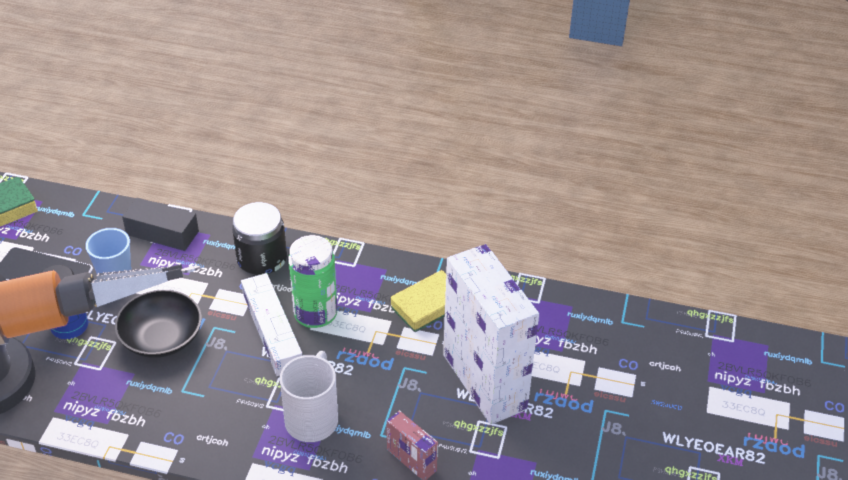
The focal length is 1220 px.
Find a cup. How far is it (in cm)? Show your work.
Pixel: (109, 250)
Opposite edges: (88, 253), (129, 247)
Apparent size = √((129 - 88)² + (253 - 247)²) = 41 px
True size ≈ 6.7 cm
Depth = focal length × true size / apparent size = 1220 × 6.7 / 41 = 199.4 cm
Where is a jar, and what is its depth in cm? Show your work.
Pixel: (313, 281)
Opposite edges: (291, 283), (335, 280)
Apparent size = √((335 - 291)² + (283 - 280)²) = 44 px
True size ≈ 6.8 cm
Depth = focal length × true size / apparent size = 1220 × 6.8 / 44 = 188.5 cm
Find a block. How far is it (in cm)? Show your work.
Pixel: (160, 224)
Opposite edges: (124, 213), (196, 233)
Apparent size = √((196 - 124)² + (233 - 213)²) = 75 px
True size ≈ 12.7 cm
Depth = focal length × true size / apparent size = 1220 × 12.7 / 75 = 206.6 cm
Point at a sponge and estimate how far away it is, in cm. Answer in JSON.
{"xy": [422, 302], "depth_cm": 197.5}
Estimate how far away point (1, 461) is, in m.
2.695
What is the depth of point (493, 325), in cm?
169.5
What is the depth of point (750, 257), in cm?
317.2
